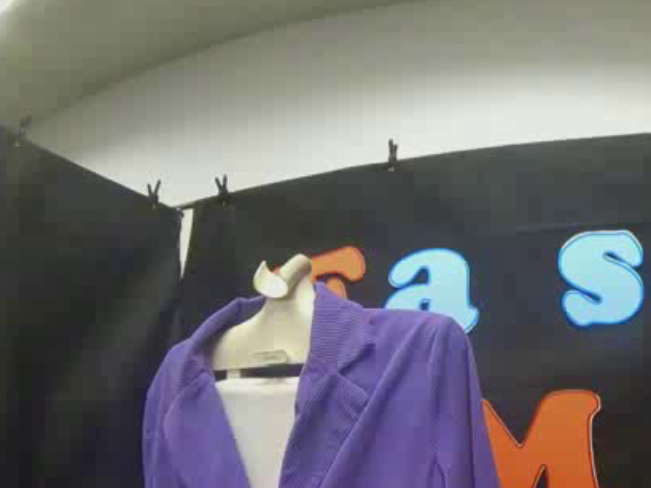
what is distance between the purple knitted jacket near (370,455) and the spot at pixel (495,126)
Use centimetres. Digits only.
147.8
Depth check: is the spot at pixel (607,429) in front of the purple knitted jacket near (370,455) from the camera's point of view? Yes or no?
No
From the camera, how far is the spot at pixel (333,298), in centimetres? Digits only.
55.0
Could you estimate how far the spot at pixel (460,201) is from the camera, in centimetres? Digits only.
116.9
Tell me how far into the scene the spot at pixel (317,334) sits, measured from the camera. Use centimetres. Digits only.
51.8
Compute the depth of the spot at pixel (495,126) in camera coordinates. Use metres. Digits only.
1.655
